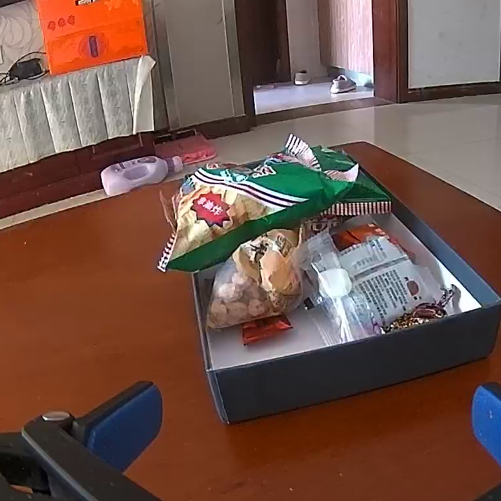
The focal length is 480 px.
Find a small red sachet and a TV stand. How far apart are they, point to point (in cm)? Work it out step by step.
Small red sachet: pixel (266, 328), depth ≈ 30.0 cm
TV stand: pixel (12, 125), depth ≈ 154.9 cm
Difference in the image plane ≈ 130.7 cm
Depth difference = 154.9 - 30.0 = 124.9 cm
Straight-line distance = √(difference in the image plane² + depth difference²) = √(130.7² + 124.9²) = 180.8 cm
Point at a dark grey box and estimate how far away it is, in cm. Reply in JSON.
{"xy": [352, 376], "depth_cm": 25.6}
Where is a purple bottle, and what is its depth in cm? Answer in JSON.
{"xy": [140, 174], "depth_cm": 176.4}
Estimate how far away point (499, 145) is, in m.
2.029
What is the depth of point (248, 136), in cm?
232.2
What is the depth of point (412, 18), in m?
2.520
